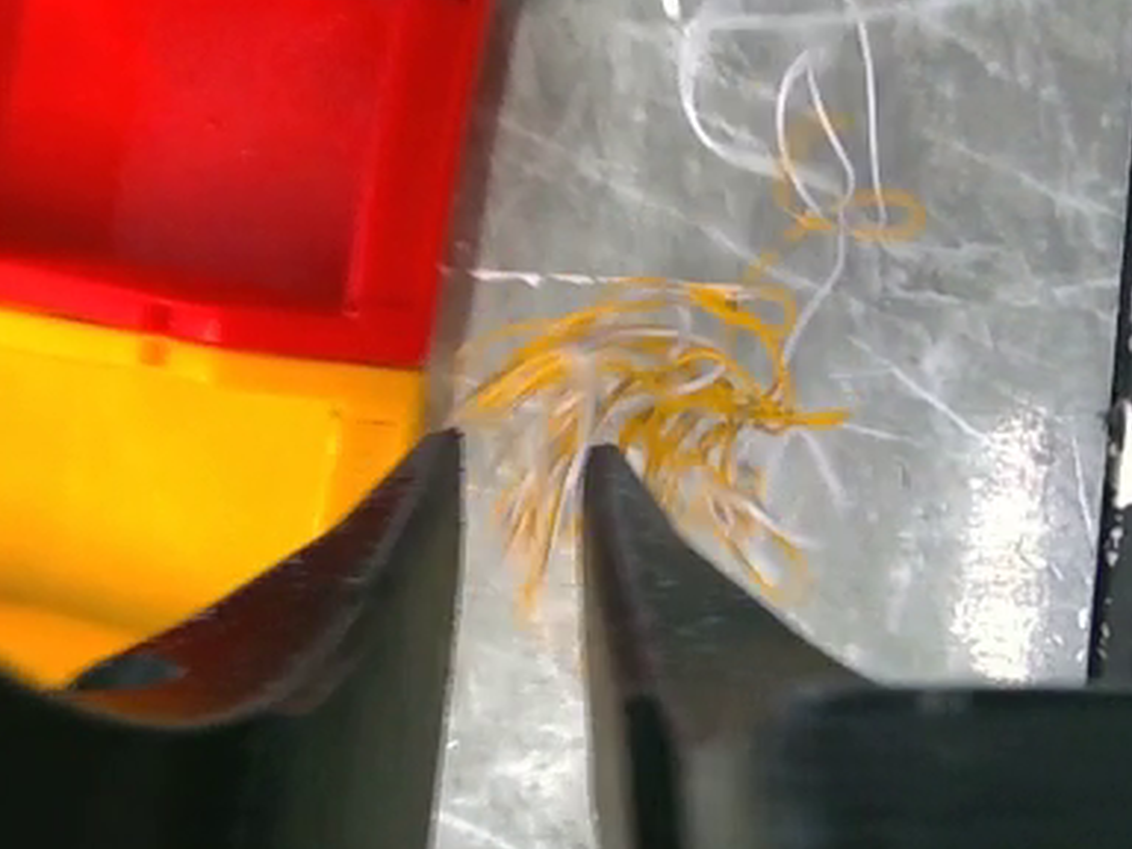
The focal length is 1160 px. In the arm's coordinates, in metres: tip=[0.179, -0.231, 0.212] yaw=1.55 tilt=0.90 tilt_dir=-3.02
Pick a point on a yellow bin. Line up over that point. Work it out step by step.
Yellow bin: pixel (25, 487)
Spot straight below the gripper: (678, 395)
Gap right in the picture ~ -0.218 m
Gap up in the picture ~ -0.035 m
Picture right, in the arm's axes = (cos(yaw), sin(yaw)) = (cos(1.55), sin(1.55)) = (0.021, 1.000)
Picture up, in the arm's axes = (-sin(yaw), cos(yaw)) = (-1.000, 0.021)
Move = gap right * picture right + gap up * picture up = -0.218 * (0.021, 1.000) + (-0.035) * (-1.000, 0.021) = (0.030, -0.219) m
Target = tip + move = (0.179, -0.231) + (0.030, -0.219) = (0.209, -0.450) m
Length of the move = sqrt(0.030**2 + (-0.219)**2) = 0.221 m
Lined up already (within 0.02 m)? 0.221 >= 0.02, so no
